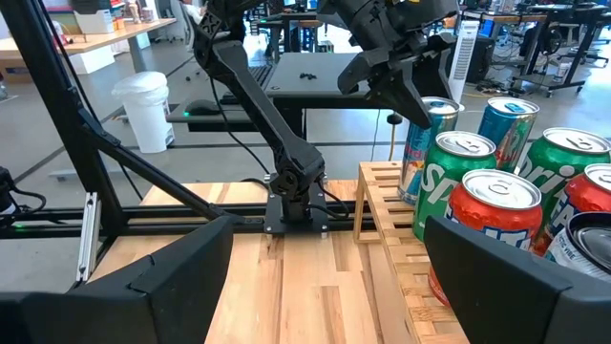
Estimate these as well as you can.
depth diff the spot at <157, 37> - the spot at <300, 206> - 180.4 inches
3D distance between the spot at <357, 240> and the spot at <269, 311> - 8.2 inches
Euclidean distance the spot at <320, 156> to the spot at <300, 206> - 4.1 inches
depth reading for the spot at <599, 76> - 164.8 inches
